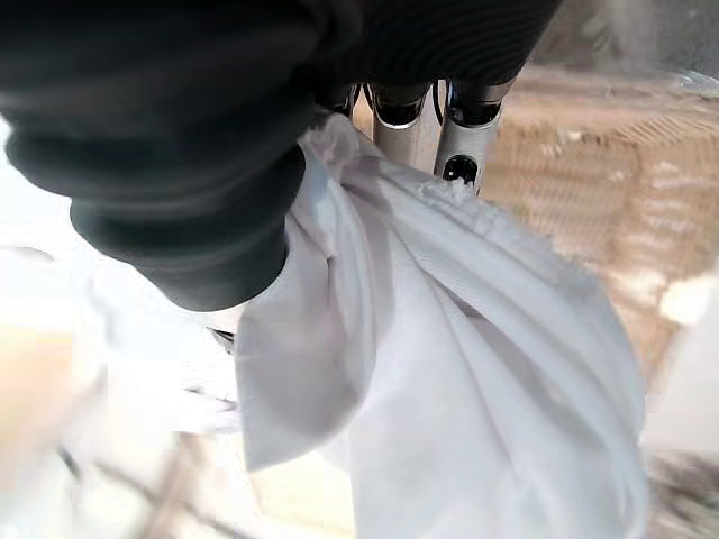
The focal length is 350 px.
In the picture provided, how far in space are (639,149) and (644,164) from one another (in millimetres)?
11

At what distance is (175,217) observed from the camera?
67 millimetres

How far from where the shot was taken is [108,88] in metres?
0.045

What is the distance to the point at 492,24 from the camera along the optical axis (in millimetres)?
64

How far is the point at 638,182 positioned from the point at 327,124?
0.287 metres

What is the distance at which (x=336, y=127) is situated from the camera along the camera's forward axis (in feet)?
0.309

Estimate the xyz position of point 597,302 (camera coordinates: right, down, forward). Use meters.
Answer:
(0.076, 0.005, 0.107)

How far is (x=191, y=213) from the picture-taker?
0.066m

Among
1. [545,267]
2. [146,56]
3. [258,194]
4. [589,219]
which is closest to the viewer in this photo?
[146,56]

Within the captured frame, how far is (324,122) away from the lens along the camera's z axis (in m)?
0.092

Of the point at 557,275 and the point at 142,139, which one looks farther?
the point at 557,275

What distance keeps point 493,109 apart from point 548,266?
47 mm

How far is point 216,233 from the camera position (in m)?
0.069

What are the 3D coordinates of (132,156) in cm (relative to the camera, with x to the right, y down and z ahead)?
(-3.2, -2.0, 5.4)

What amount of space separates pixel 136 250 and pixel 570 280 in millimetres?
112

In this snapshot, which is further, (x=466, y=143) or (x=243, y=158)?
(x=466, y=143)

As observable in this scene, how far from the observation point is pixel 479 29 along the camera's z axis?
0.213 feet

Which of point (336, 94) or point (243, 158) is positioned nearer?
point (243, 158)

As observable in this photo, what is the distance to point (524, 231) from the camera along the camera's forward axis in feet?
0.331

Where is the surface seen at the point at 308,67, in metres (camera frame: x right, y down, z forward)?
(-0.006, -0.040, 0.065)

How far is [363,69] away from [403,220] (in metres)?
0.037

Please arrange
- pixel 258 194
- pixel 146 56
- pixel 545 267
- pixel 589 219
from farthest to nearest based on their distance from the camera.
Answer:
pixel 589 219, pixel 545 267, pixel 258 194, pixel 146 56
